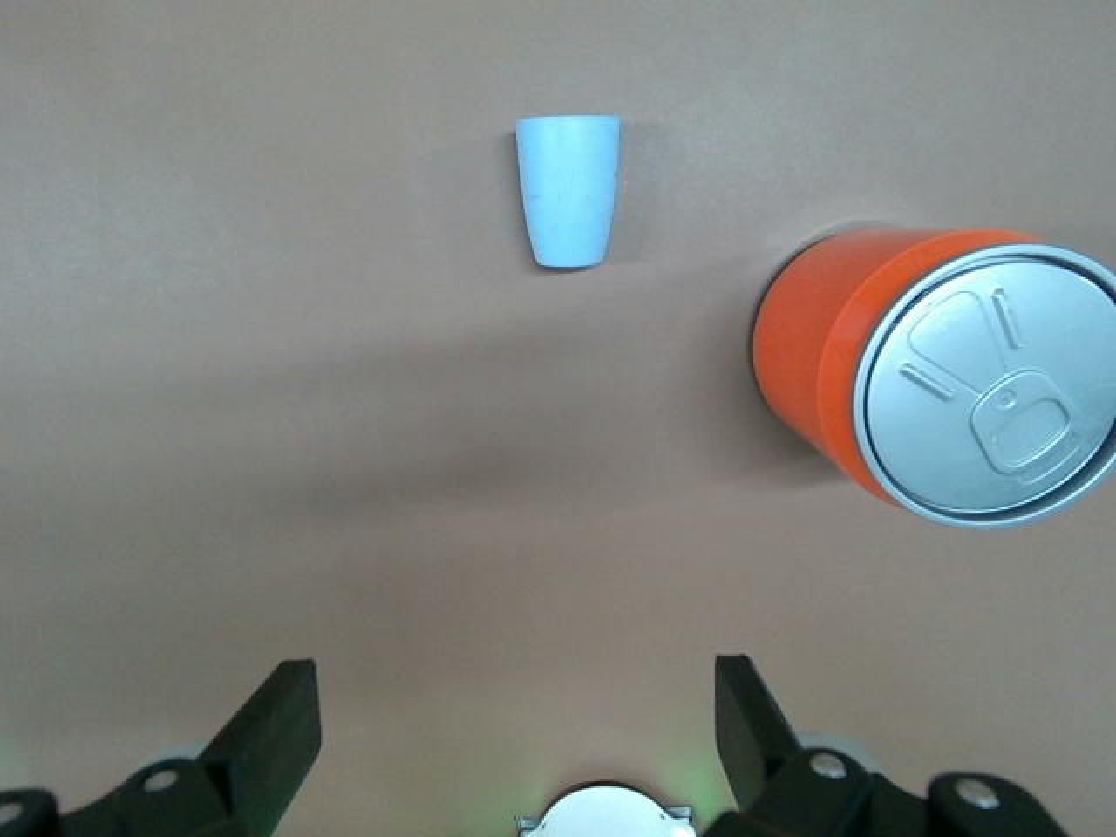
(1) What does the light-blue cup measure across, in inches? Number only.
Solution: 2.8
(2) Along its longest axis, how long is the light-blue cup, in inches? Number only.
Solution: 4.3
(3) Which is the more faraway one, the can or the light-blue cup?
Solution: light-blue cup
